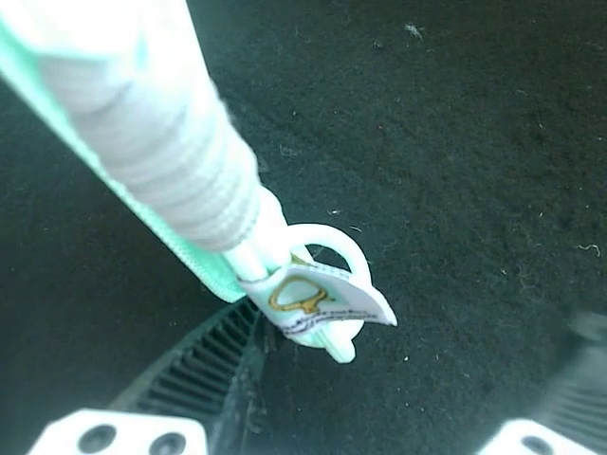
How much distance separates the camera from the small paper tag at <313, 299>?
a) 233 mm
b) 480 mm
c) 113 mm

c

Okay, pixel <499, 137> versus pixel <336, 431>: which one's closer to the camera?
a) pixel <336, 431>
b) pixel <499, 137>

a

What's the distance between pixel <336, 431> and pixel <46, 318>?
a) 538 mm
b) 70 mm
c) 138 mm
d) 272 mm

c

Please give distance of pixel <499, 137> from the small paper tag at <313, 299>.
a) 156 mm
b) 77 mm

a

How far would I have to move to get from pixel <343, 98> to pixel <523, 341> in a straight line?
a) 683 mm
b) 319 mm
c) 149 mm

c

